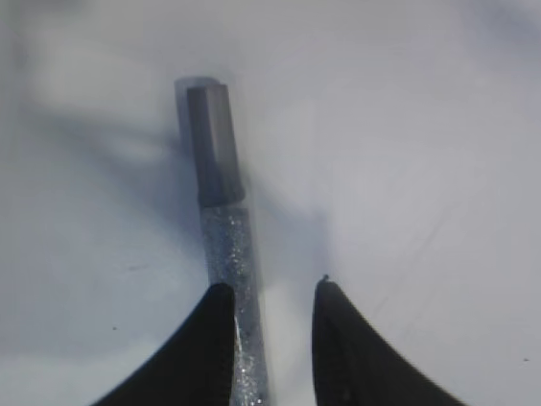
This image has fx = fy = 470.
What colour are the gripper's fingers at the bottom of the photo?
The gripper's fingers are black.
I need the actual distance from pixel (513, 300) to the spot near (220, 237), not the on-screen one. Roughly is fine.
From pixel (513, 300) to the spot near (220, 237) it is 0.10 m.
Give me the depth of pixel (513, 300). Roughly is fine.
Along the camera's viewing axis, pixel (513, 300) is 0.16 m out.
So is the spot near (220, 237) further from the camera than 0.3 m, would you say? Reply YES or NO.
NO
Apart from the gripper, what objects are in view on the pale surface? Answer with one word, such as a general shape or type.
Stick
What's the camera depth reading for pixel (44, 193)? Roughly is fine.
The z-distance from the camera to pixel (44, 193) is 0.13 m.
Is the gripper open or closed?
The gripper is open, with a gap between its two fingertips.
